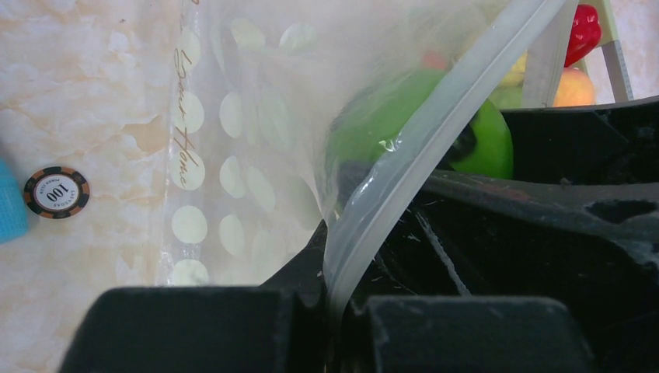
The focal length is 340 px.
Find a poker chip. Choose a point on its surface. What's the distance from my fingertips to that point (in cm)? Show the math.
Where the fingertips would meet: pixel (334, 230), depth ≈ 14.9 cm
Poker chip: pixel (56, 190), depth ≈ 25.2 cm
Forward = object depth - fingertip depth = 25.2 - 14.9 = 10.3 cm
Right of the fingertips ≈ -21.2 cm
Down from the fingertips ≈ -1.6 cm
Distance = √(forward² + right² + down²) = √(10.3² + (-21.2)² + (-1.6)²) = 23.6 cm
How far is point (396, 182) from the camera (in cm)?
7.9
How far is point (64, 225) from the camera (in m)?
0.26
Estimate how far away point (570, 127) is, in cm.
14.4
